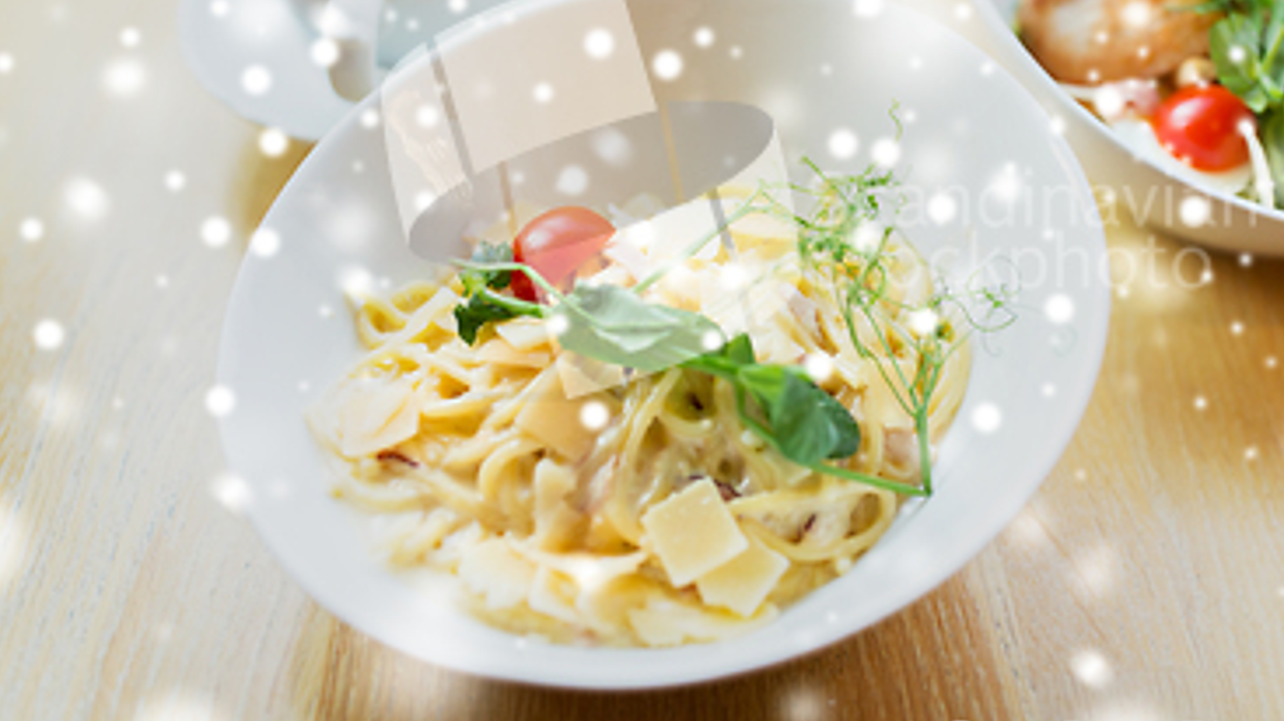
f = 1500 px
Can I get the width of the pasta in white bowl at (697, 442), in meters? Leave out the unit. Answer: 0.223
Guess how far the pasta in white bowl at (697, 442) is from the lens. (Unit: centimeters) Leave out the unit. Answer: 37.7
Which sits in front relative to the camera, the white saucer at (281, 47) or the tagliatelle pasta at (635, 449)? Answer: tagliatelle pasta
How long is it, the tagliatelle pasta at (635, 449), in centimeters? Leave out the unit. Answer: 15.7
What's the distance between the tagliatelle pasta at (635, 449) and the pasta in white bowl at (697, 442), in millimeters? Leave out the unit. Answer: 16
